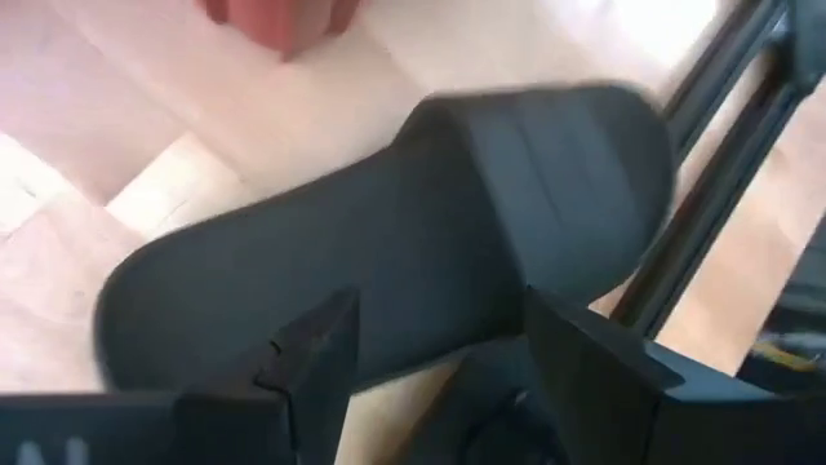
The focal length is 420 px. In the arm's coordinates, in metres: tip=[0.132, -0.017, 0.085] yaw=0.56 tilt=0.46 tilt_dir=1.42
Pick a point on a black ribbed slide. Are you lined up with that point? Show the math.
Black ribbed slide: pixel (386, 258)
Spot straight below the gripper: (388, 273)
Error right in the picture ≈ -0.001 m
Error up in the picture ≈ 0.006 m
Picture right, in the arm's axes = (cos(yaw), sin(yaw)) = (cos(0.56), sin(0.56)) = (0.847, 0.531)
Picture up, in the arm's axes = (-sin(yaw), cos(yaw)) = (-0.531, 0.847)
Move = error right × picture right + error up × picture up = -0.001 × (0.847, 0.531) + 0.006 × (-0.531, 0.847) = (-0.004, 0.005) m
New position = tip + move = (0.132, -0.017) + (-0.004, 0.005) = (0.128, -0.012) m
Distance to move = √((-0.004)² + 0.005²) = 0.006 m
Lined up (within 0.02 m)? 0.006 < 0.02, so yes
